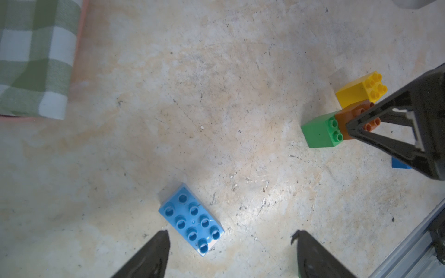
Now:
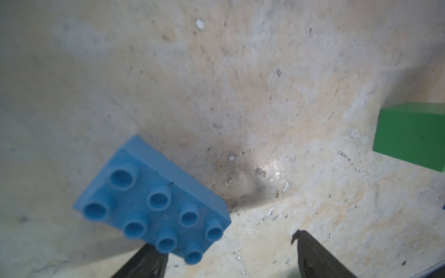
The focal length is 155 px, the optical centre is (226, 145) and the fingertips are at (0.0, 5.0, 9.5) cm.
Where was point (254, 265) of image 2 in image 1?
[268, 243]
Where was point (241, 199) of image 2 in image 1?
[244, 198]
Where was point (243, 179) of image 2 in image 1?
[241, 186]
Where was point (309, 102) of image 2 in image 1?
[259, 137]
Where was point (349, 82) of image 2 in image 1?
[276, 121]
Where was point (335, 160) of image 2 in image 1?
[289, 160]
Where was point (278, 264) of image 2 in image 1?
[285, 239]
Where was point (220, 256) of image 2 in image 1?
[244, 239]
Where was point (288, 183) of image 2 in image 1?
[267, 181]
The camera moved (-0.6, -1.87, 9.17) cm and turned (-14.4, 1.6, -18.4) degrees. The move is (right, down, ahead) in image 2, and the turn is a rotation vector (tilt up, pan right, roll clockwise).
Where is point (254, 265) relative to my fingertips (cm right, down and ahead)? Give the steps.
Same point in image 1: (268, 243)
Lens distortion: small
Corrected for the turn = (268, 243) rotated by (14.4, -1.6, 18.4) degrees = (236, 202)
Shift in y = 202 - 265 = -63 px
Pixels from centre = 202 - 145 = 57 px
Depth = (focal length · move down - pixels from centre · move ahead) / shift = (155 · (-1.87) - 57 · 9.17) / (-63) = (-289.85 - 522.69) / (-63) = -812.54 / (-63) = 12.9 cm
Right of the camera ≈ 2.3 cm
Down from the camera ≈ 9.4 cm
From the fingertips = (right, down, depth) - fingertips = (2.3, 9.4, 12.9) - (0.0, 5.0, 9.5) = (2.3, 4.4, 3.4) cm
Between the fingers? no
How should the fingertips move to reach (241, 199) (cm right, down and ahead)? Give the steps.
Same point in image 1: (244, 198)
Lens distortion: small, but non-square pixels can throw off triangulation
Estimated depth ≈ 10.1 cm
Right of the camera ≈ 1.0 cm
Down from the camera ≈ 3.3 cm
From the fingertips = (right, down, depth) - fingertips = (1.0, 3.3, 10.1) - (0.0, 5.0, 9.5) = (1.0, -1.7, 0.6) cm
Between the fingers? maybe
